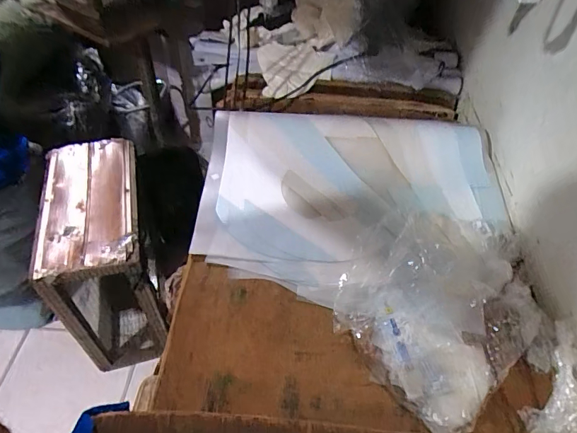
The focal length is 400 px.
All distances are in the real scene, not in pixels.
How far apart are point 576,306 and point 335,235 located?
1.239 ft

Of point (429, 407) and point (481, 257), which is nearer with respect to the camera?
point (429, 407)

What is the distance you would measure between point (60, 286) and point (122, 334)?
50.0 cm

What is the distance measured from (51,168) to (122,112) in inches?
28.30

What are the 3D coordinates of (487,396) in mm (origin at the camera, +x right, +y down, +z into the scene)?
(286, 259, 577)

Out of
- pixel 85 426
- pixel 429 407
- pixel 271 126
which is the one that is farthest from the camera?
pixel 271 126

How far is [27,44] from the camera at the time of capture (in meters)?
1.257

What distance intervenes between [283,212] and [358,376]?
0.320 meters

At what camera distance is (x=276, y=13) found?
1189 mm

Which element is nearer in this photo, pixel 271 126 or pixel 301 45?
pixel 271 126

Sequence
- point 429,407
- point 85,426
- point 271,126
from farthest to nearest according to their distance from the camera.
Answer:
point 271,126 → point 429,407 → point 85,426

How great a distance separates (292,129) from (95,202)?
598 mm

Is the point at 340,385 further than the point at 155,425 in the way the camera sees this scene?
Yes

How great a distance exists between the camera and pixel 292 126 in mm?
854

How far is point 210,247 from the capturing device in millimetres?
699

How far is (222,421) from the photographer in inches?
20.35

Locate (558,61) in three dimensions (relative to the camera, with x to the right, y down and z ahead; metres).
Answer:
(0.481, -0.276, 0.713)

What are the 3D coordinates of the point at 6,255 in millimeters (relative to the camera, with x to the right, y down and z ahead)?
(-897, 125, 1275)

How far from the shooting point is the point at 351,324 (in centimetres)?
62.7

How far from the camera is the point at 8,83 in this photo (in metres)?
1.252

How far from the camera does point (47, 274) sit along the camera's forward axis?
91.9 centimetres

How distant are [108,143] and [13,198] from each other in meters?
0.300

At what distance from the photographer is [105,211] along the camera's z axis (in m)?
1.064
